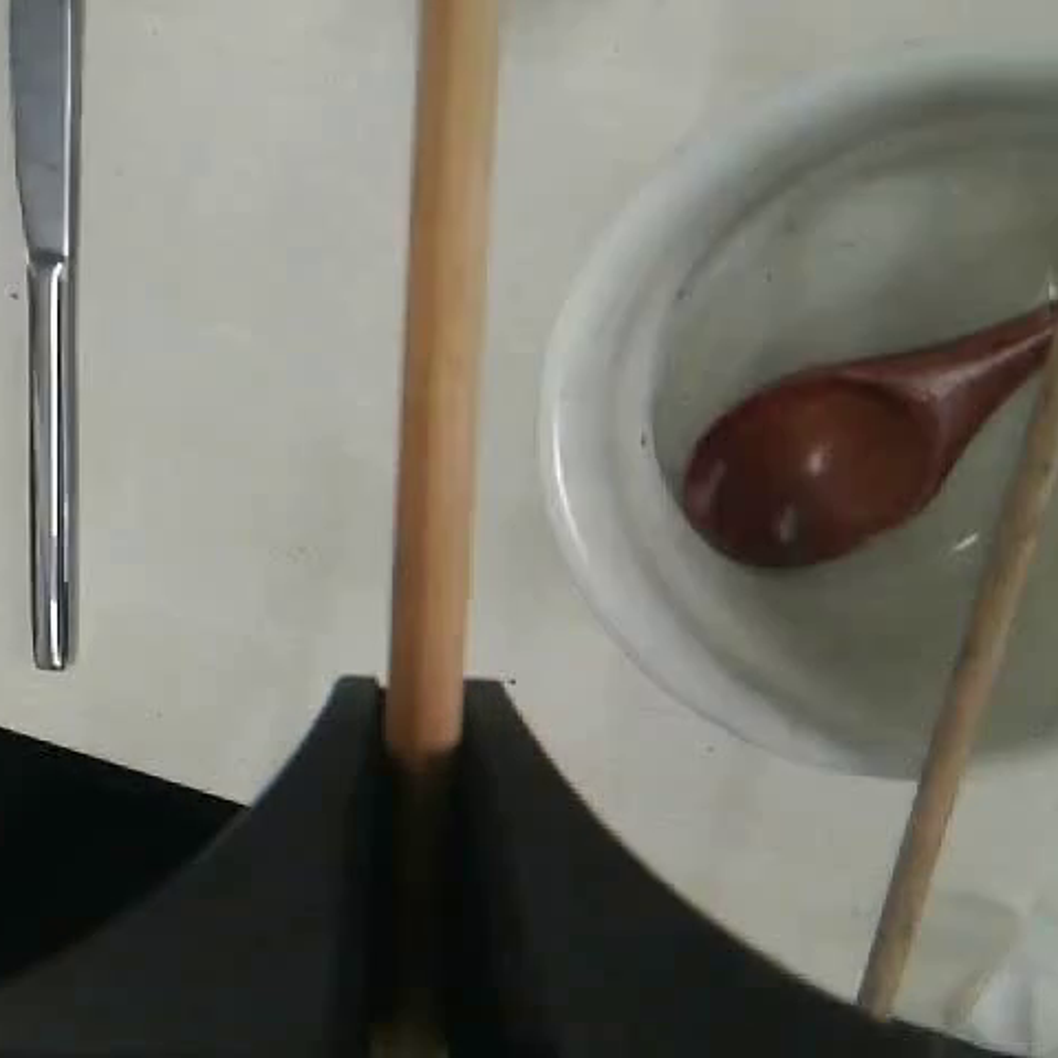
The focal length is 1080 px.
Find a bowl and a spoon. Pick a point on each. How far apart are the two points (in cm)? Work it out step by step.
Bowl: at (893, 208), depth ~ 22.9 cm
Spoon: at (836, 452), depth ~ 21.9 cm
Gap in the image plane ~ 5.4 cm
Depth gap = 22.9 - 21.9 = 1.0 cm
Total distance = sqrt(gap in the image plane**2 + depth gap**2) = sqrt(5.4**2 + 1.0**2) = 5.5 cm
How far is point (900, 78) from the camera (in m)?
0.17
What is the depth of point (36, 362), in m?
0.29
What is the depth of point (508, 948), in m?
0.07
